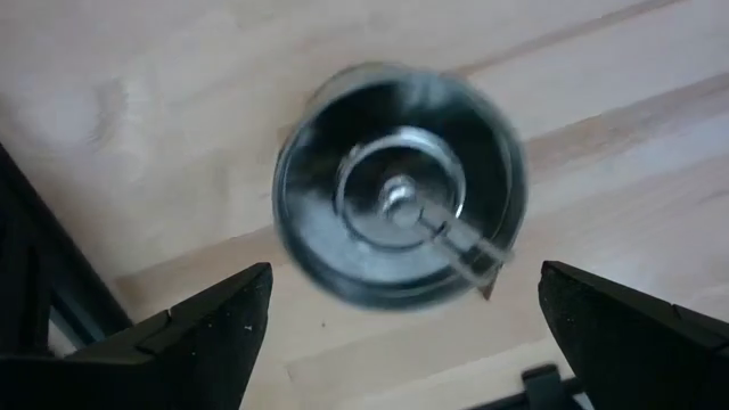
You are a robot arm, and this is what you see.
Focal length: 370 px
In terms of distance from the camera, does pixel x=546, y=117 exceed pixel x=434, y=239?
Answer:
yes
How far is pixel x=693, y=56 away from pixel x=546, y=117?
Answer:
about 7.7 cm
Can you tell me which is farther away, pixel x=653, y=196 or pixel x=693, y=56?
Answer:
pixel x=653, y=196
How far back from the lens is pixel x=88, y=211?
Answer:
about 20.0 cm
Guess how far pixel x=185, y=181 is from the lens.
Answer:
about 19.7 cm
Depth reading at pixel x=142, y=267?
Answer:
about 21.6 cm
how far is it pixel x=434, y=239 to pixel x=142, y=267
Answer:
about 18.4 cm
